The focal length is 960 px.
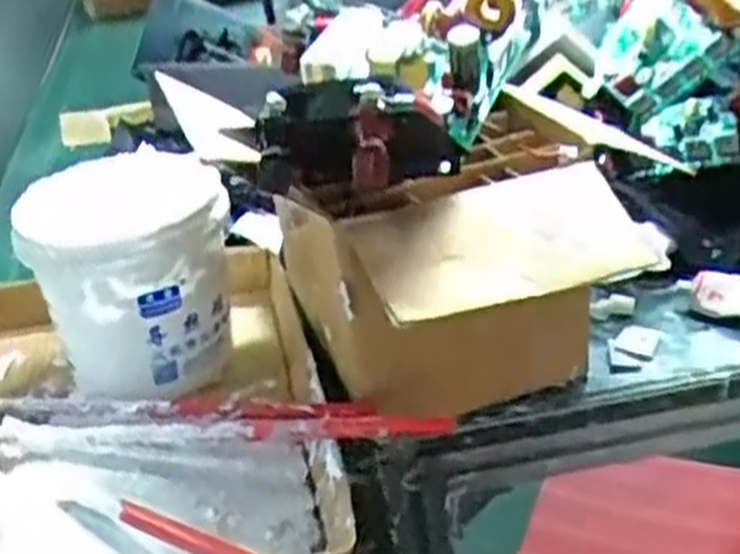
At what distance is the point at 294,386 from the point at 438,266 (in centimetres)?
20.4

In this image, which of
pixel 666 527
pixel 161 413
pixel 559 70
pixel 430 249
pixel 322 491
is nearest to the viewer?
pixel 430 249

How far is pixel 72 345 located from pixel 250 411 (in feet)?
0.448

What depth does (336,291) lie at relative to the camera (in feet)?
1.671

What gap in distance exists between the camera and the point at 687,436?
59.1 centimetres

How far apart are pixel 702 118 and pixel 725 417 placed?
11.22 inches

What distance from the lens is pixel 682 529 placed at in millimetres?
1031

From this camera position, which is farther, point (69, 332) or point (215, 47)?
point (215, 47)

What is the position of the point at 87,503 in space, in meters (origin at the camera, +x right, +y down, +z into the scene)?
(-0.151, 0.121, 0.509)

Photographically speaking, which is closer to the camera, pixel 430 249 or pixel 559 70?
pixel 430 249

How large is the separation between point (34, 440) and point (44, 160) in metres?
0.619

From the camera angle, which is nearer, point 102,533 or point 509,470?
point 102,533

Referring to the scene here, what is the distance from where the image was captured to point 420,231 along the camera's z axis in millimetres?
466

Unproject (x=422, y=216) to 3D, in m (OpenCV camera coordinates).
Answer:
(0.026, -0.030, 0.471)

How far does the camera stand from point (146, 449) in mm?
542

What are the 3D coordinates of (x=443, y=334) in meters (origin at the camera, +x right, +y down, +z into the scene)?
(0.036, 0.029, 0.474)

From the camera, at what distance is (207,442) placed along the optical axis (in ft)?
1.738

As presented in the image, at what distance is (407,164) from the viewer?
504 millimetres

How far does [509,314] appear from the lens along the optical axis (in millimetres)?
455

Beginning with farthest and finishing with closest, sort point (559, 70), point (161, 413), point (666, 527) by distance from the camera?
point (666, 527)
point (559, 70)
point (161, 413)

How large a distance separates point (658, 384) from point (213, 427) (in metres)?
0.260

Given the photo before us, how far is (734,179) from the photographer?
0.674 meters

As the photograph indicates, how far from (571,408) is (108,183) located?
310 mm
